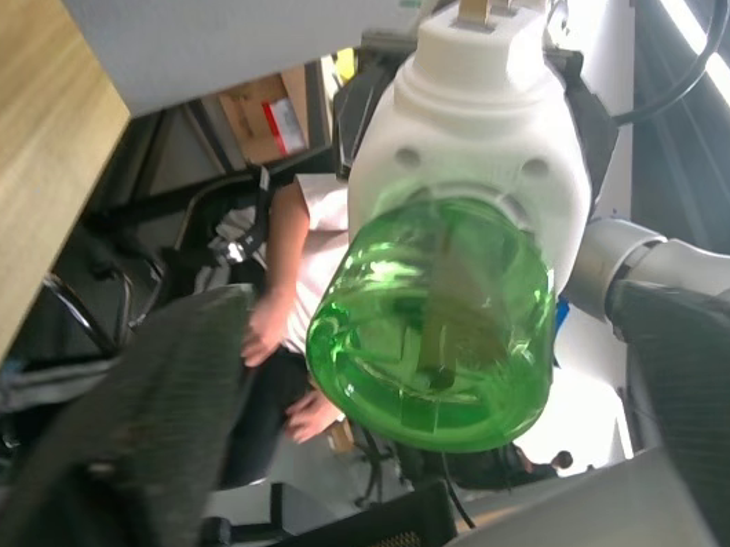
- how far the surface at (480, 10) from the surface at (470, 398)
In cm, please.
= 7.6
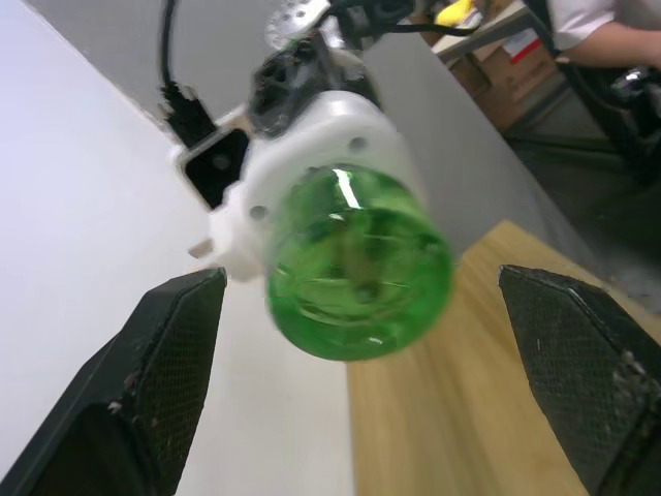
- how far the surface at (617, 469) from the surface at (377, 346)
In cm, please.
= 5.6
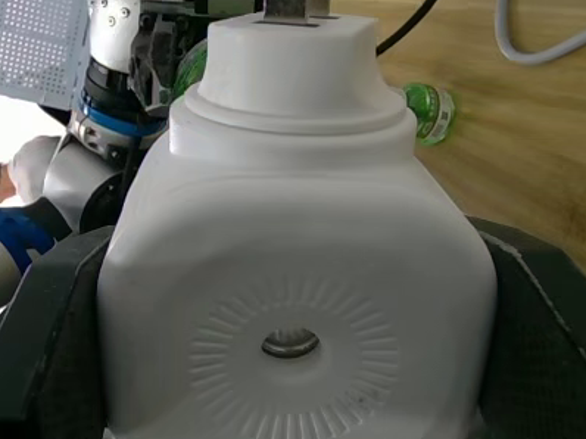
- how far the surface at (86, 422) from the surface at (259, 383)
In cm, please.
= 2.5
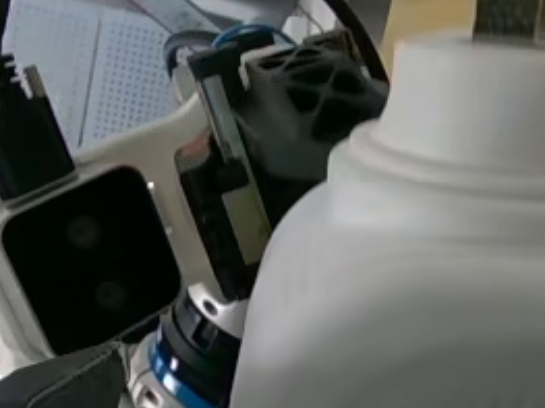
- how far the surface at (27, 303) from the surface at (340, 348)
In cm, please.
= 14.4
